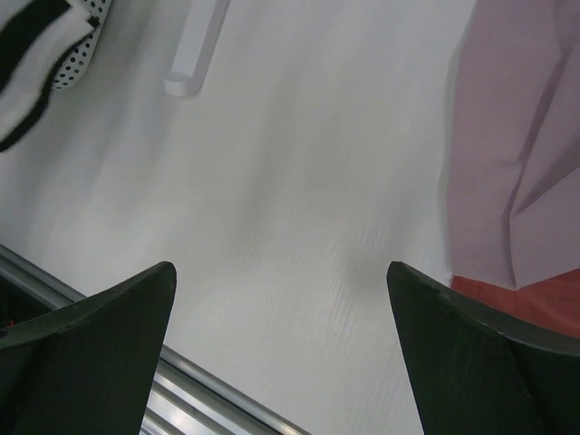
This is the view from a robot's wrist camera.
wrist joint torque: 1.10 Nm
Q: What's the z-distance of pixel <531, 159> from the camera?
A: ~23 cm
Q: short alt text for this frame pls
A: Gripper over a pale tabletop with cloth
Q: So how far away from us is pixel <565, 159> in this picture?
A: ~22 cm
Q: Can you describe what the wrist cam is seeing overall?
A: Two dark gripper fingers reach in from the bottom over a mostly empty pale surface. Pinkish and red cloth lies along the right side, and a blurry black and white item and a light-coloured bar are at the upper left. Shiny metal rails run along the table edge at the lower left.
Q: Quick one: depth of pixel <425, 230>?
A: ~29 cm
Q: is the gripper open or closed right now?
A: It's open, with a wide gap between the two fingers.
Q: depth of the bare white table near <299, 182>
A: ~33 cm
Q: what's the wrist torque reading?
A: 1.10 Nm
